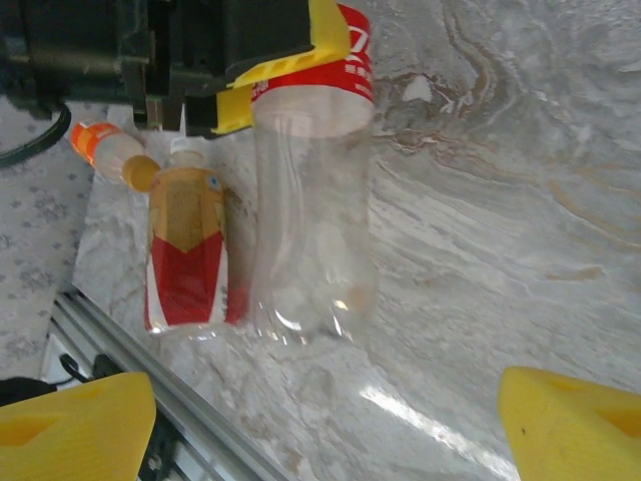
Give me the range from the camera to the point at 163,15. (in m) The depth is 0.143 m.
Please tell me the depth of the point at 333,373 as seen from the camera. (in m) I'd say 0.278 m.
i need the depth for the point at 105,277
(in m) Somewhere near 0.532 m.
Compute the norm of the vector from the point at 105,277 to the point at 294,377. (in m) ~0.364 m
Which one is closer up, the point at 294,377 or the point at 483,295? Closer: the point at 483,295
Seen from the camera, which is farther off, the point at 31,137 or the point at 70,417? the point at 31,137
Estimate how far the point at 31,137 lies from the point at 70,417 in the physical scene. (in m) Around 0.668 m.
